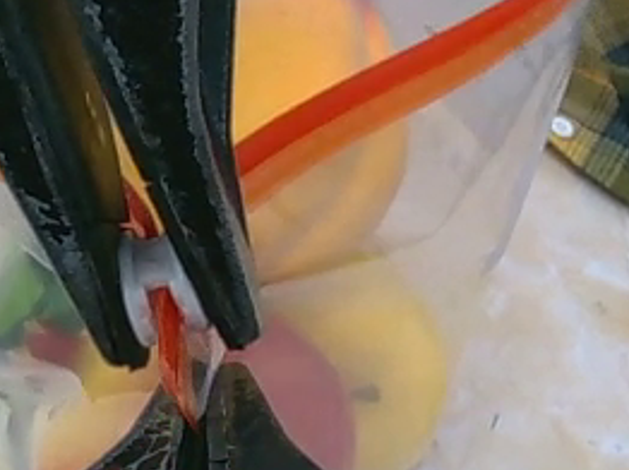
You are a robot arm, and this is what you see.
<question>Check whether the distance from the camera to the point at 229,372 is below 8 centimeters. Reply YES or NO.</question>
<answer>NO</answer>
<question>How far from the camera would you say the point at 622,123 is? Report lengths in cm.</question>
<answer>47.6 centimeters</answer>
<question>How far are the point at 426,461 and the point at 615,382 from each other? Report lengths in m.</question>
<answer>0.101 meters</answer>
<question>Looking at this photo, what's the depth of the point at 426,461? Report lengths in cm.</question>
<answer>38.3 centimeters</answer>
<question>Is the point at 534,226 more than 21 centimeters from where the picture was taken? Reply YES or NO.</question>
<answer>YES</answer>
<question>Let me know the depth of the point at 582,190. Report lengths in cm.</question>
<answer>47.3 centimeters</answer>
